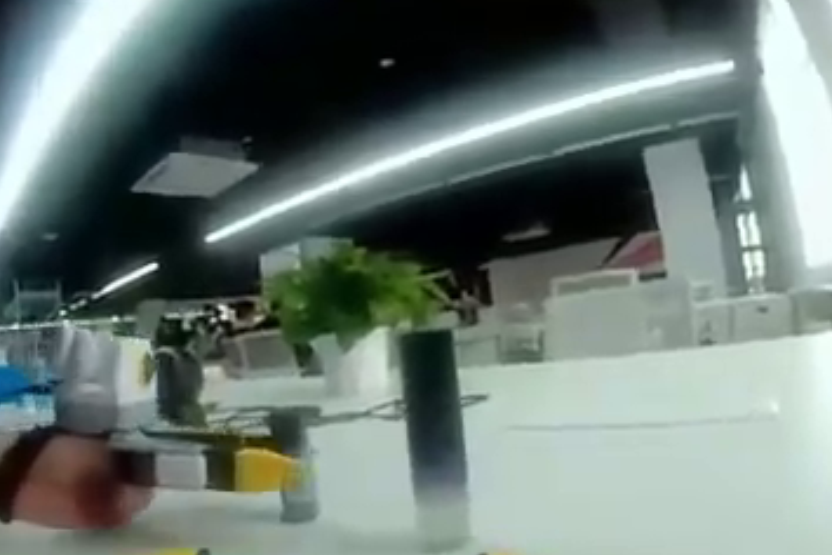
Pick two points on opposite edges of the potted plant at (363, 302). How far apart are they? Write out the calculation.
Real span ≈ 27.5 cm
Edge pixels: (311, 346), (414, 261)
Span in pixels = sqrt((414 - 311)^2 + (346 - 261)^2) = 134 px
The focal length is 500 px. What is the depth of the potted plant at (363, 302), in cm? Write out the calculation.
Depth = focal length * real span / span in pixels = 500 * 27.5 / 134 = 102.6 cm
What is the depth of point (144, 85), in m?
2.78
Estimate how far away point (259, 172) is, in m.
4.41
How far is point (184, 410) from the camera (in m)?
0.67
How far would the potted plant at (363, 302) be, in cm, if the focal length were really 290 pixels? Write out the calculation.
Depth = focal length * real span / span in pixels = 290 * 27.5 / 134 = 59.5 cm
